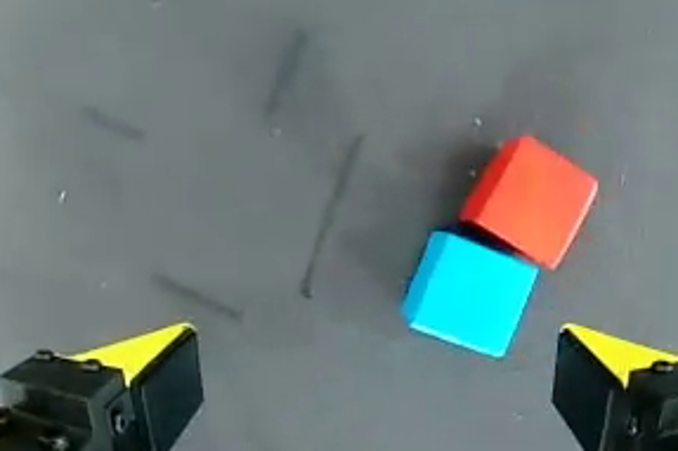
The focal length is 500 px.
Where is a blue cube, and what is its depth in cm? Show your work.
Position in the image: (466, 298)
Opposite edges: (450, 340), (486, 248)
Size in the image = sqrt((486 - 450)^2 + (340 - 248)^2) = 99 px
Physical size ≈ 2.9 cm
Depth = focal length * physical size / size in the image = 500 * 2.9 / 99 = 14.6 cm
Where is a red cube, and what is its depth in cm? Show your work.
Position in the image: (530, 199)
Opposite edges: (506, 243), (558, 153)
Size in the image = sqrt((558 - 506)^2 + (243 - 153)^2) = 104 px
Physical size ≈ 3.1 cm
Depth = focal length * physical size / size in the image = 500 * 3.1 / 104 = 14.9 cm
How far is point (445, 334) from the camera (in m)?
0.14
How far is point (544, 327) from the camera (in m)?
0.17
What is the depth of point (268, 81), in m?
0.17
